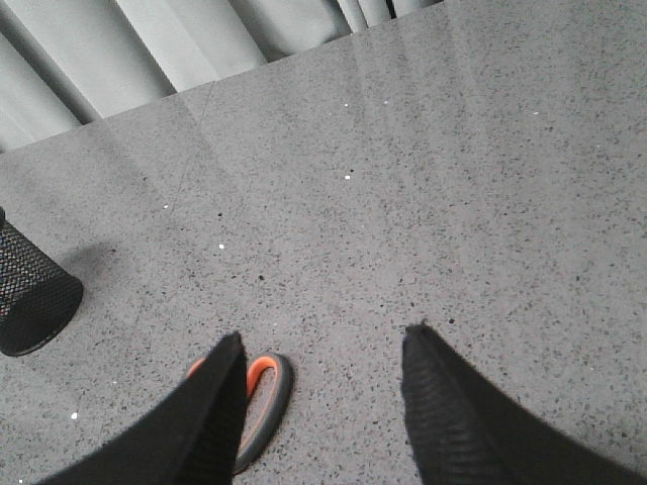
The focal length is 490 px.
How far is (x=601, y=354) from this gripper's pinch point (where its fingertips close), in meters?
0.189

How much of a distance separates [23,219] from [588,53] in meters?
0.598

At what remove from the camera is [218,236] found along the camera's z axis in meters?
0.420

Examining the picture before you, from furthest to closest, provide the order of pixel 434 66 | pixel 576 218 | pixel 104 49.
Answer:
pixel 104 49, pixel 434 66, pixel 576 218

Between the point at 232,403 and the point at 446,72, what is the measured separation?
1.408 ft

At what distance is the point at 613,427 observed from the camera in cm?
22.4

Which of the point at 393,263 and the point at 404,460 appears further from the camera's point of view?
the point at 393,263

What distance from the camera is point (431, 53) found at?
492mm

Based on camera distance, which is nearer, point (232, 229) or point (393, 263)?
point (393, 263)

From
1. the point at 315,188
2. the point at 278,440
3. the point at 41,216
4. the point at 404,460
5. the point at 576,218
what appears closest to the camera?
the point at 404,460

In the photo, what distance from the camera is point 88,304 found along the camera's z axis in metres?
0.420

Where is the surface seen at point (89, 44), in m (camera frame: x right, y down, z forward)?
(-0.292, -0.230, 0.613)

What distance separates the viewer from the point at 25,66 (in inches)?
25.63

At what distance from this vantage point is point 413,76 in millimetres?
477

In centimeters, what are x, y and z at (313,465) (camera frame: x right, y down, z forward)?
(-0.7, 12.2, 26.1)

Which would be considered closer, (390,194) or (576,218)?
(576,218)

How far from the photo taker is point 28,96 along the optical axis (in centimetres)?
66.6

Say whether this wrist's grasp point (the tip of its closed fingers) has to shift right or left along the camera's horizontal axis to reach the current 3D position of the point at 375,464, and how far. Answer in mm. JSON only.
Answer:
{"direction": "right", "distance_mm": 23}

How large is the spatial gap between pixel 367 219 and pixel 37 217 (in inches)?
15.92

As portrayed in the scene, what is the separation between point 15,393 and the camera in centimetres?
38.0

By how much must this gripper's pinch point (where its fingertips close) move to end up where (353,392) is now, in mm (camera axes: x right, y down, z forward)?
(14, 59, 163)

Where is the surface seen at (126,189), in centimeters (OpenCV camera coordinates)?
(-21.5, -4.6, 53.3)

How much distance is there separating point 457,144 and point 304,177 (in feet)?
0.430

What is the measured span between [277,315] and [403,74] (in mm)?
279

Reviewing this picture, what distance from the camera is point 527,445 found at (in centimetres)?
6.7

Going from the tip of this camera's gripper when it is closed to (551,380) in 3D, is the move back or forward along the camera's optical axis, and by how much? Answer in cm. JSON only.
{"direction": "forward", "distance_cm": 13.0}

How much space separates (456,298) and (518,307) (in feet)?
0.114
